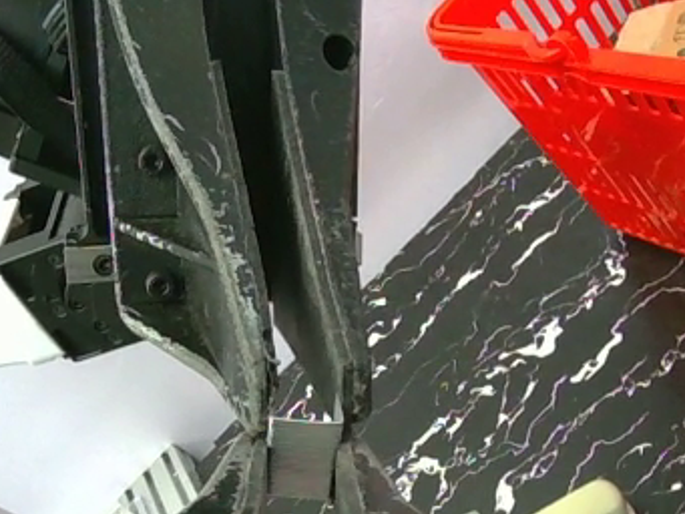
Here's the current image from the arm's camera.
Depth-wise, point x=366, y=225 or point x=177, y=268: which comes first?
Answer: point x=177, y=268
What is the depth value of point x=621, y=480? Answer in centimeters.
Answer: approximately 52.5cm
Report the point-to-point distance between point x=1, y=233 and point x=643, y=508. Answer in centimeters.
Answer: approximately 42.1cm
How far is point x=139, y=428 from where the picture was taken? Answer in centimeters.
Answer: approximately 84.1cm
